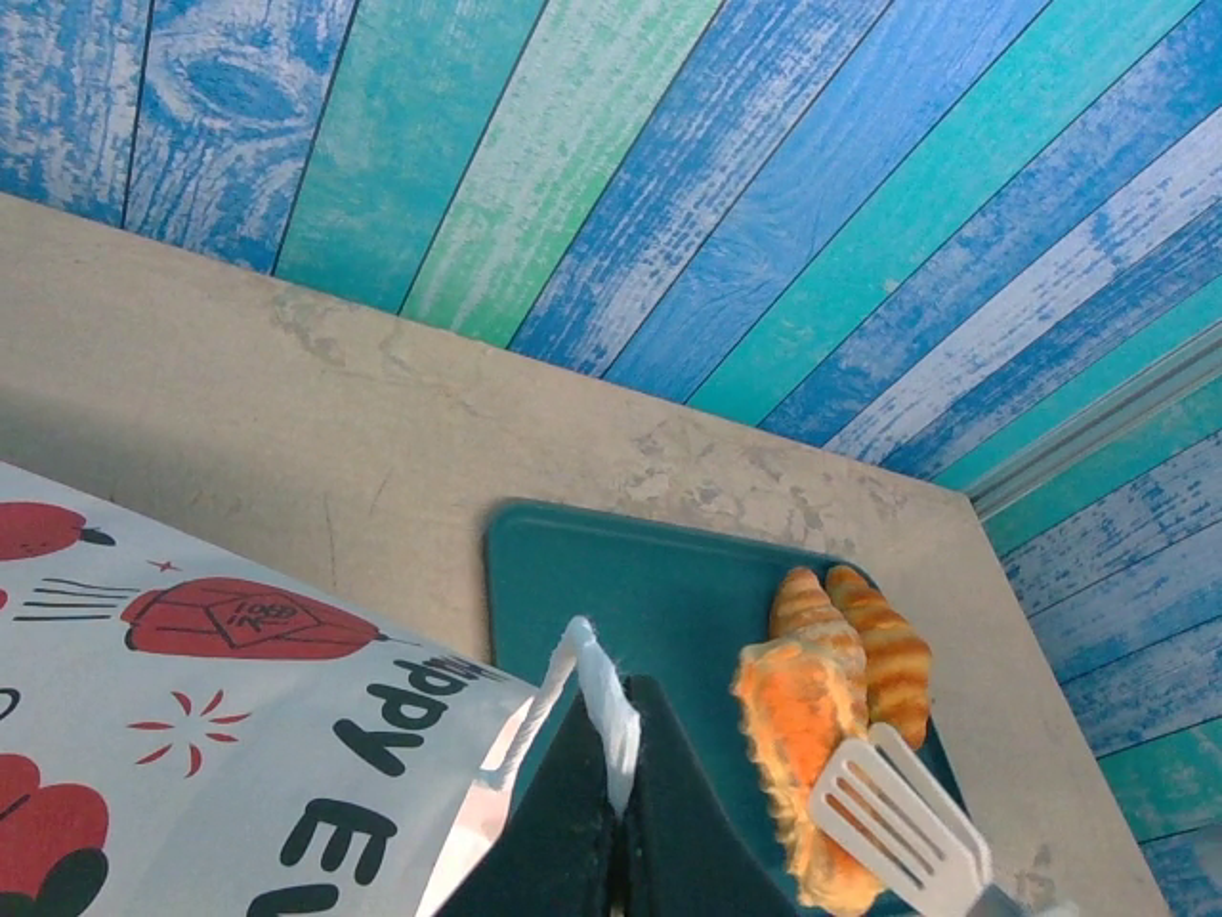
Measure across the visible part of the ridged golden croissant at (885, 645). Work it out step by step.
Physical span ≈ 14.3 cm
Edge pixels: (862, 575), (920, 747)
Span in pixels = √((920 − 862)² + (747 − 575)²) = 182 px
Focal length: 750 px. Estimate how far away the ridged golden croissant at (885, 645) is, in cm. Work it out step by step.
Depth = focal length × physical span / span in pixels = 750 × 14.3 / 182 = 58.9 cm
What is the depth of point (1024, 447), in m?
0.886
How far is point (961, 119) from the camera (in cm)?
53.3
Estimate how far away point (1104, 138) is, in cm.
56.1
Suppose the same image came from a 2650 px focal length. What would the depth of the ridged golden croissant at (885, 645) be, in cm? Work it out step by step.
Depth = focal length × physical span / span in pixels = 2650 × 14.3 / 182 = 208.2 cm
